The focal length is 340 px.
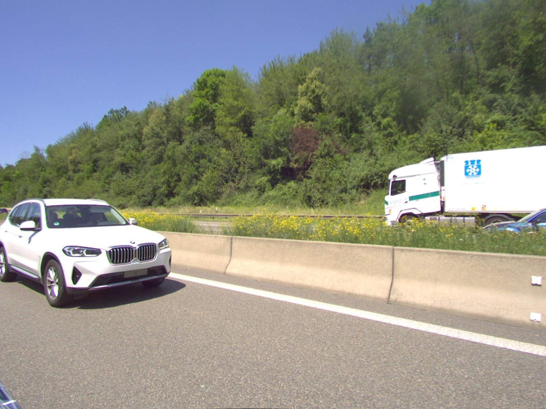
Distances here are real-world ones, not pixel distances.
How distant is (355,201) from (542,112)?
16928 millimetres

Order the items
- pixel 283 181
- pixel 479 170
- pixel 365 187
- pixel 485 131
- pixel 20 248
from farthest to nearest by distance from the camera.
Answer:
1. pixel 283 181
2. pixel 365 187
3. pixel 485 131
4. pixel 479 170
5. pixel 20 248

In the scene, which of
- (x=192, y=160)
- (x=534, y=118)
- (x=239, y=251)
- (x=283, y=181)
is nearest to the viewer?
(x=239, y=251)

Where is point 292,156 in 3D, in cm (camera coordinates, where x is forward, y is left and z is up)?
(4502, -256, 612)

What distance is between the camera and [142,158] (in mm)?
65908

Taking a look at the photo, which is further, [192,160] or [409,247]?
[192,160]

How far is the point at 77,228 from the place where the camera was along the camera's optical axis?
20.6 feet

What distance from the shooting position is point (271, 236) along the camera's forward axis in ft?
27.2

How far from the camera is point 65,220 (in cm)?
776

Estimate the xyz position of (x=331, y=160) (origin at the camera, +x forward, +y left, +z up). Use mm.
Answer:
(38804, -6521, 4802)

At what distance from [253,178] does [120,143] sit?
1706 inches

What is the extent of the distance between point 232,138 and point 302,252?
4580cm

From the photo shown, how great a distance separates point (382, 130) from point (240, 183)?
20400 millimetres

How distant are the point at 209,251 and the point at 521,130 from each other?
3378 cm

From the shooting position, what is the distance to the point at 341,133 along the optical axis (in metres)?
49.8

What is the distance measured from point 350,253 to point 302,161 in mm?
35826

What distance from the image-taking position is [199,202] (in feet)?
159

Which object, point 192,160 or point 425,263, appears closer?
point 425,263

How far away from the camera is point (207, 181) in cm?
4615

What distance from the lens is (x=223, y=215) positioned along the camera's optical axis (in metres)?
34.3

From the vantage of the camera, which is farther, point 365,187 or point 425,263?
point 365,187

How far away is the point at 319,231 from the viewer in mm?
8100

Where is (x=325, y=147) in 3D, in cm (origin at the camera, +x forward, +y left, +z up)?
(3933, -588, 639)
